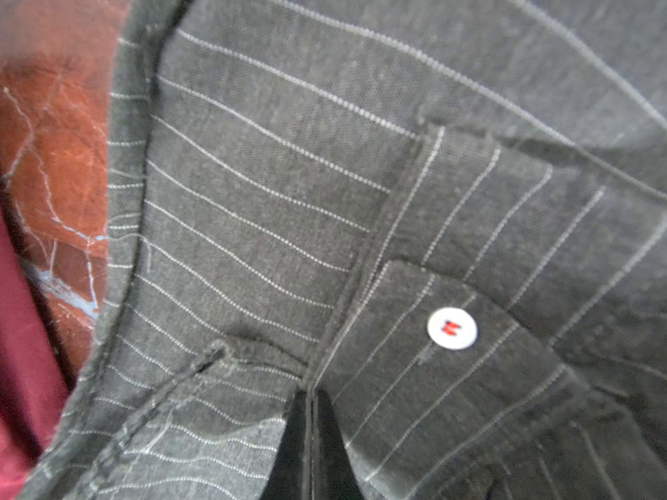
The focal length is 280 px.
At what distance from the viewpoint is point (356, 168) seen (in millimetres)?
78

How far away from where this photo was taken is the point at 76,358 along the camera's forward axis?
0.108m

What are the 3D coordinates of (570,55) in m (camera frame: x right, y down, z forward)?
(0.052, -0.040, 0.066)

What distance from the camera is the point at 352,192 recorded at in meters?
0.081

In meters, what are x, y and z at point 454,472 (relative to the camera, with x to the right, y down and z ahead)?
(0.039, 0.068, 0.096)

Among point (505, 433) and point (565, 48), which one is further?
point (505, 433)

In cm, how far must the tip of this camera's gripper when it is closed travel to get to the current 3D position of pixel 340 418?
1.0

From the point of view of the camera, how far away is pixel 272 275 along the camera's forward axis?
0.289 feet

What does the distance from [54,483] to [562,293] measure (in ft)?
0.587

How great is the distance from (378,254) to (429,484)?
7.7 cm

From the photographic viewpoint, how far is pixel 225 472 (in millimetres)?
104

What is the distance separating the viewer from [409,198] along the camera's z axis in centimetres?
7.8

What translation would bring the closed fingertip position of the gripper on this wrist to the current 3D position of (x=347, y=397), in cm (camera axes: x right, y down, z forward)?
(1.2, -0.5, 0.0)

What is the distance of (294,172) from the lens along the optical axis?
0.080 meters

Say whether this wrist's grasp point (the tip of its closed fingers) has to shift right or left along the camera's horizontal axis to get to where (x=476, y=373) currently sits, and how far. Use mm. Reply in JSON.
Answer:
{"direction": "right", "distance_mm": 50}

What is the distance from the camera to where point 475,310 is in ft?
0.271

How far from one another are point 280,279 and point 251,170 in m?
0.032

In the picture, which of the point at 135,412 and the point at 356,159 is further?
the point at 135,412

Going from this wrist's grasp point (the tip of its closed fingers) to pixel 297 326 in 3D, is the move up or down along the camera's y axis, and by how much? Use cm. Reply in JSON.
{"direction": "up", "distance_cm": 2.7}

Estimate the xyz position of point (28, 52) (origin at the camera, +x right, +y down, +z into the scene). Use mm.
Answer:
(-102, -62, 87)

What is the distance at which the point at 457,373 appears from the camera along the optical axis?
89mm

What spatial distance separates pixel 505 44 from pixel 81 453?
181 millimetres

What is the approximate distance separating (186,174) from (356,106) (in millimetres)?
53

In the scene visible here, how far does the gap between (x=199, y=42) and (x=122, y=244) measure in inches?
2.49
